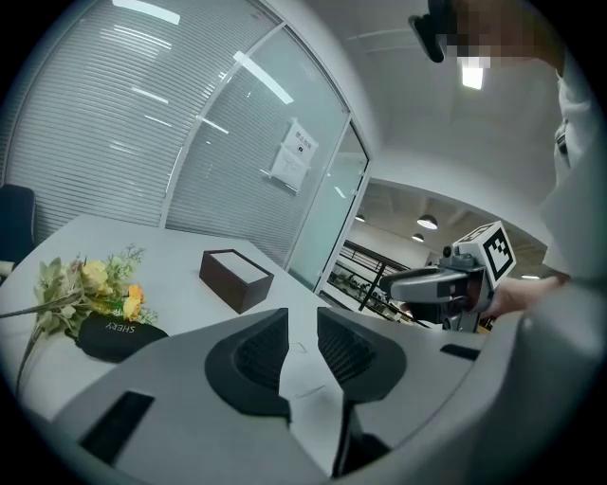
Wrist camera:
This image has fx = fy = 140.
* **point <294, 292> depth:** 0.6 meters
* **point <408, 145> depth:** 1.9 meters
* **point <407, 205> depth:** 3.7 meters
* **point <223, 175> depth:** 0.7 meters
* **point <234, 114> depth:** 0.6 meters
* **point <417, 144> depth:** 1.8 meters
